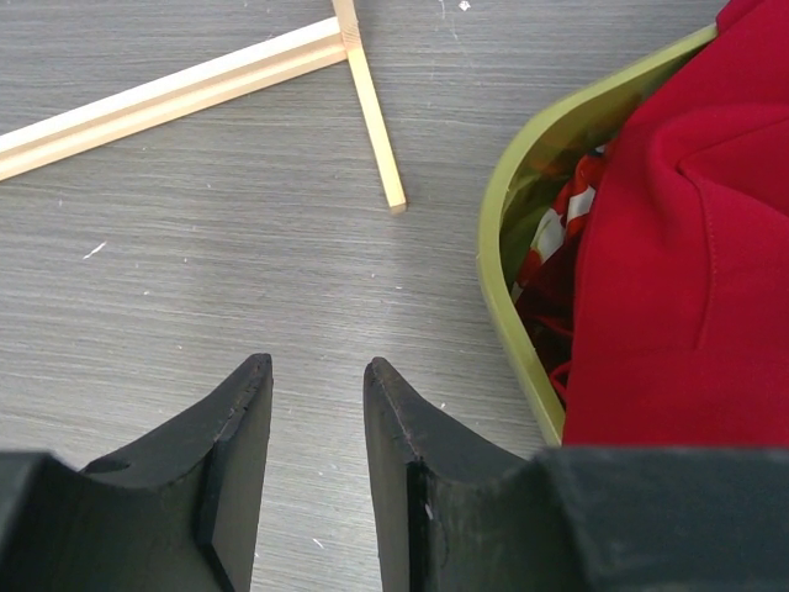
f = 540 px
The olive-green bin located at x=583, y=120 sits 24 centimeters from the camera.
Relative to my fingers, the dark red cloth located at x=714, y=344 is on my right.
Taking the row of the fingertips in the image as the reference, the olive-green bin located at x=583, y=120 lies above it.
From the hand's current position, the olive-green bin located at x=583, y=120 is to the right.
